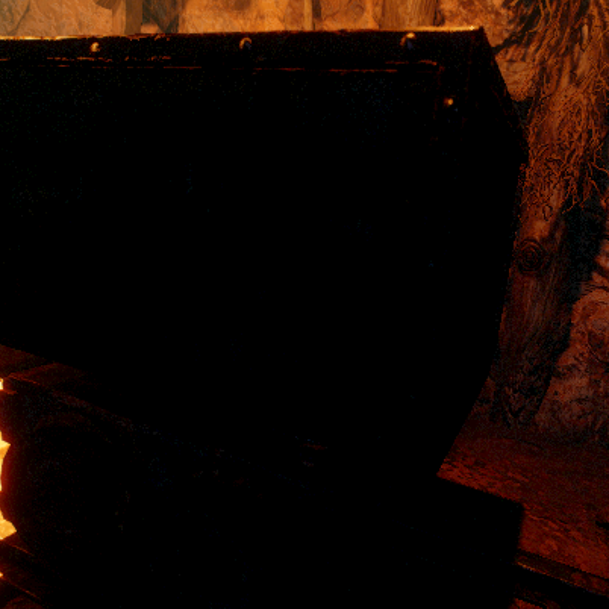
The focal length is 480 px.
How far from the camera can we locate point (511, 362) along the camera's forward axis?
2.90 metres

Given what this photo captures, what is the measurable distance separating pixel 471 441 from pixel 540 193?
150cm

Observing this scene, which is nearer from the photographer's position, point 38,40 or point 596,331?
point 38,40

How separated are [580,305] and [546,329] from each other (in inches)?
14.3

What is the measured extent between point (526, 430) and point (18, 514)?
8.59ft

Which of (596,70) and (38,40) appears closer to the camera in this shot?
(38,40)

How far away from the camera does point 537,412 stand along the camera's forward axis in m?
2.92

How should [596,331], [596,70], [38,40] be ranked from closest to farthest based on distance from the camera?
[38,40] → [596,70] → [596,331]

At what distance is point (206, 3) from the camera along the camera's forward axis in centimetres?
422

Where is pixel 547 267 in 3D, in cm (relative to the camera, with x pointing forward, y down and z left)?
(271, -22, -146)

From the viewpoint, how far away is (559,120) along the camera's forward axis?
2.47 m

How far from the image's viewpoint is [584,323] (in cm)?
288

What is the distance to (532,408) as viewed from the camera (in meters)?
2.91

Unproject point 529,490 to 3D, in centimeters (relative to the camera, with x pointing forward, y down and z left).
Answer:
(226, 90, -110)

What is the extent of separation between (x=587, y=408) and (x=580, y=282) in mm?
791

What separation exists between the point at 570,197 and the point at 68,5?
17.0 feet

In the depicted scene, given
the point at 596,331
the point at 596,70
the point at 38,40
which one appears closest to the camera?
the point at 38,40

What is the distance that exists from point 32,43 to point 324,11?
3305 mm

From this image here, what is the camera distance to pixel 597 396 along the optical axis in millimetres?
2777

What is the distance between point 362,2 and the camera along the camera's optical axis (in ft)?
11.9

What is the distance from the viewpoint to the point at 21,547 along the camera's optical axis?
155cm

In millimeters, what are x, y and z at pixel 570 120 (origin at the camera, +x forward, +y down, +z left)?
(2449, -1009, -1460)
